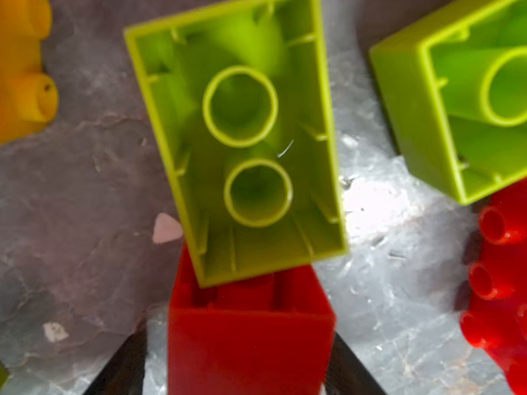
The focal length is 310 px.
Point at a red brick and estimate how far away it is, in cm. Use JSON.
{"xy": [249, 367], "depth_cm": 6.1}
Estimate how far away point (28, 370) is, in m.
0.099
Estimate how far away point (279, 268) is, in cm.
6.4
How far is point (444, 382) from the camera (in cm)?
10.7
